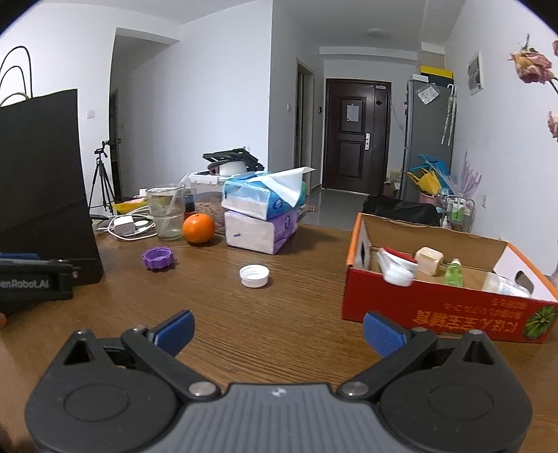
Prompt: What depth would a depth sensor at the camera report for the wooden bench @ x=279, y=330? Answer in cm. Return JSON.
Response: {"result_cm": 27.2}

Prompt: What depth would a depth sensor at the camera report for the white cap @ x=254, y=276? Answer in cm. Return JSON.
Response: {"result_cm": 35.3}

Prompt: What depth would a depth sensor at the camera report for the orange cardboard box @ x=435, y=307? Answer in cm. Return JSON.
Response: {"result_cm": 24.0}

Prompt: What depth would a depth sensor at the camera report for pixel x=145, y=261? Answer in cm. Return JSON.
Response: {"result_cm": 37.1}

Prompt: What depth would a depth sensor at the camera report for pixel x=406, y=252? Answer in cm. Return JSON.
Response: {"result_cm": 44.1}

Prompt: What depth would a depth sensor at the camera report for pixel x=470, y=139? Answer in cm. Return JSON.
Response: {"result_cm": 158.5}

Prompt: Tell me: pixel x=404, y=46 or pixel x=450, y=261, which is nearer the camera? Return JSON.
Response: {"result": "pixel x=450, y=261"}

